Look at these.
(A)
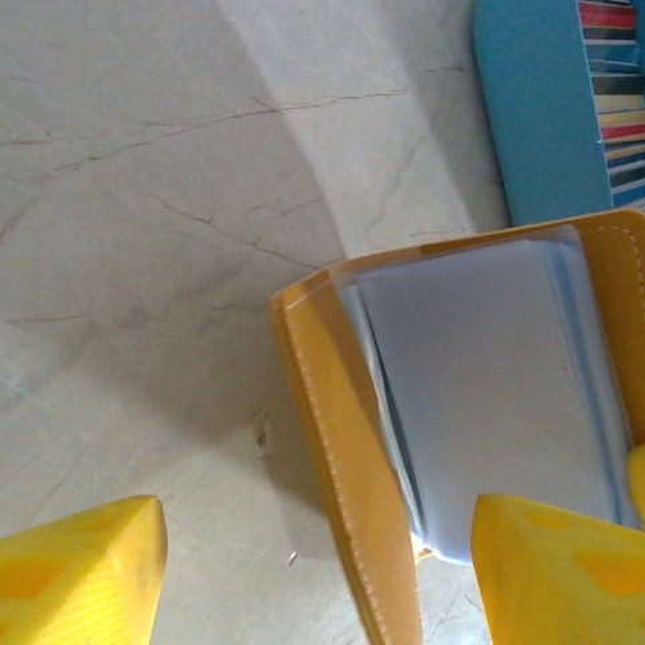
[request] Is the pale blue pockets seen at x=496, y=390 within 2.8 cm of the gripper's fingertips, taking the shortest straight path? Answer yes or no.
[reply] no
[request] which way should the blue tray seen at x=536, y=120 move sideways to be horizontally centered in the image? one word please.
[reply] left
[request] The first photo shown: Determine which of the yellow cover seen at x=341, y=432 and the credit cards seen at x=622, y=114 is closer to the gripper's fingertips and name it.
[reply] the yellow cover
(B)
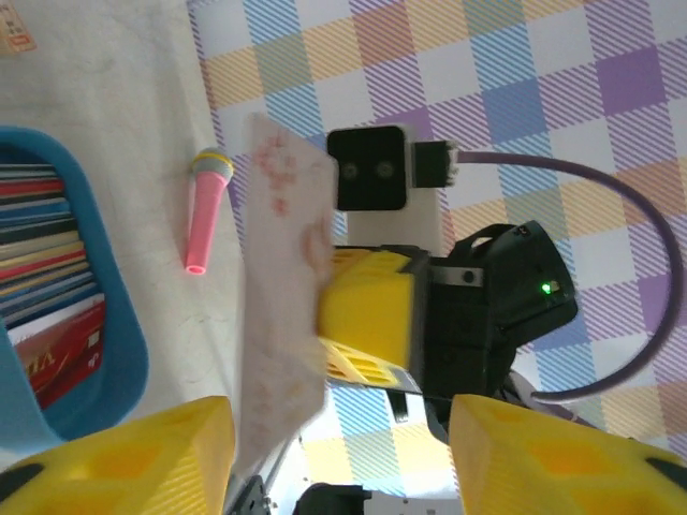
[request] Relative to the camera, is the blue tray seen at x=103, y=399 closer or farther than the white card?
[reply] farther
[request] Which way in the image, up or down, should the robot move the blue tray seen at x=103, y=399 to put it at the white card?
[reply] up
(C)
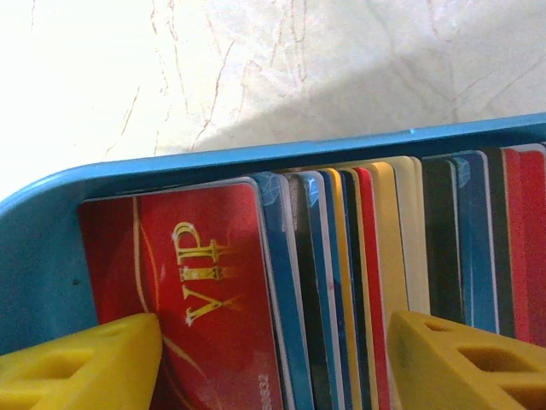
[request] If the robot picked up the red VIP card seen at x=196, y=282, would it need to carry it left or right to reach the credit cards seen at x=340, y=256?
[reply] right
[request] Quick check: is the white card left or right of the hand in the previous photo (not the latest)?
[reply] left
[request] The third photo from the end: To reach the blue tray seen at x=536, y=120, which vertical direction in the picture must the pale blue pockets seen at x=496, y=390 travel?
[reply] up
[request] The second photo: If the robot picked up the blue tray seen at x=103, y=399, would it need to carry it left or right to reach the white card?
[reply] right
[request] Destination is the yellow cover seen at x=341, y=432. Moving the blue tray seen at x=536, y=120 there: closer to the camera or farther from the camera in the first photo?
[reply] closer
